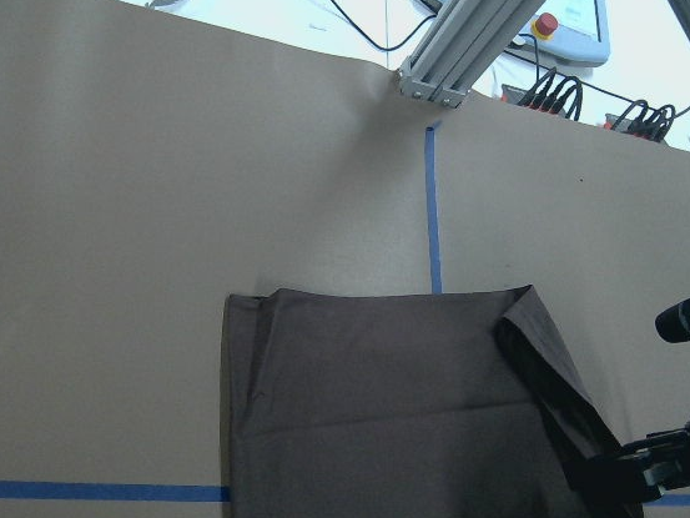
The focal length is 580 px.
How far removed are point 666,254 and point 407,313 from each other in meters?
0.34

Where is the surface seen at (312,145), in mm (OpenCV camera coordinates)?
(-29, -103, 529)

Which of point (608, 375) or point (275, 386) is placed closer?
point (275, 386)

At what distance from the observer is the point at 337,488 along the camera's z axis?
42.0cm

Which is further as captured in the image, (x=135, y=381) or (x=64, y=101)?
(x=64, y=101)

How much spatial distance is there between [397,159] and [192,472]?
331 mm

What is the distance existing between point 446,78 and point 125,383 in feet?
1.30

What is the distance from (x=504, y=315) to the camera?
20.77 inches

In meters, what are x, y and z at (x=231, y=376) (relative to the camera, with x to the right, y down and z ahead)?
(-0.084, 0.086, 0.424)

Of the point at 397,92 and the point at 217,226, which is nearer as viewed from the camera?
the point at 217,226

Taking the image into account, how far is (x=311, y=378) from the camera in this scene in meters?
0.44

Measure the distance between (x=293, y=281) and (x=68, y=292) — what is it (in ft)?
0.55

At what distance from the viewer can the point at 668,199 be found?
0.68 m

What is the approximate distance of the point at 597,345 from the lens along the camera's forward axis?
56.1 cm

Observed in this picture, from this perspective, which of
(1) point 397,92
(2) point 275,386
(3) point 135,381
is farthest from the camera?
(1) point 397,92

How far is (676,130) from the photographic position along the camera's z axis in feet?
2.97

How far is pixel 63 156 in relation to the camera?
0.44m

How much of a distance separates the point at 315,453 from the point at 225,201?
21.2 centimetres

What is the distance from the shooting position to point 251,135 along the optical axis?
50.9 cm

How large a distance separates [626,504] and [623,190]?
33.5 cm

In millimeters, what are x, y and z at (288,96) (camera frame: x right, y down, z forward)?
(-52, -149, 539)

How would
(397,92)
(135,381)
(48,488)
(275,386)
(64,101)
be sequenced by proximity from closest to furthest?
(48,488), (135,381), (275,386), (64,101), (397,92)

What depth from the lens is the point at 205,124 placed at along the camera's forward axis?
1.632 feet
